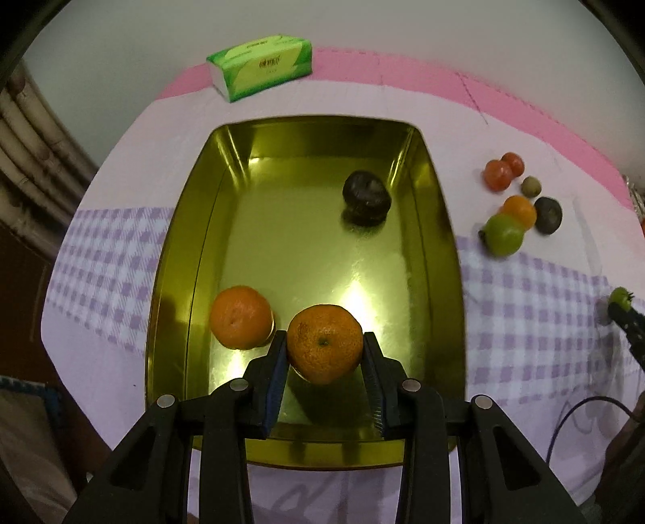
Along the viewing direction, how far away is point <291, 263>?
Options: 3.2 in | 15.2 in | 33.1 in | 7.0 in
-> 7.0 in
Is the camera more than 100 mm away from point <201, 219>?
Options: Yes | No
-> Yes
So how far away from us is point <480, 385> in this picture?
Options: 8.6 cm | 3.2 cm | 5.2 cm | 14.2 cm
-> 14.2 cm
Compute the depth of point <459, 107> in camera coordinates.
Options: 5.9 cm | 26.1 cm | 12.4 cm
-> 26.1 cm
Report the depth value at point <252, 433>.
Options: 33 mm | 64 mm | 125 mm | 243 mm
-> 64 mm
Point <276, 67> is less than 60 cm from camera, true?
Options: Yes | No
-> Yes
